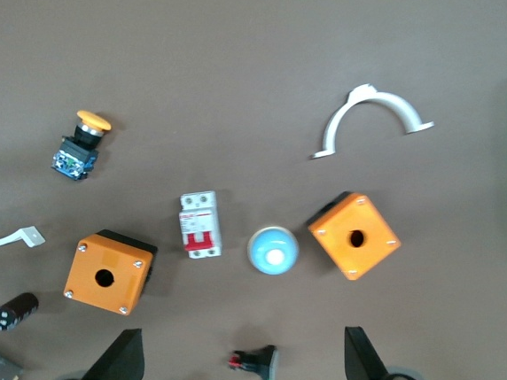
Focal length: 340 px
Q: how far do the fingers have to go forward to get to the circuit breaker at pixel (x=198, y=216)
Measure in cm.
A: Approx. 22.4 cm.
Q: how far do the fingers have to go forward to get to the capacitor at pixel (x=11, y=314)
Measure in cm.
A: Approx. 22.6 cm.
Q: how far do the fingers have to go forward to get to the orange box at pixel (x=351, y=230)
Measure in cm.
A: Approx. 23.4 cm.
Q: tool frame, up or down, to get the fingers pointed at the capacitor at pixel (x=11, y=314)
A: Move down.
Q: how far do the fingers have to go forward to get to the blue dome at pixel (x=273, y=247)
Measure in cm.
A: Approx. 25.4 cm.
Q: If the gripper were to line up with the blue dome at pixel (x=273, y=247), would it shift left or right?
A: My answer: right.
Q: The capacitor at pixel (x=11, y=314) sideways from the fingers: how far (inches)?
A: I'd say 11.2 in left.
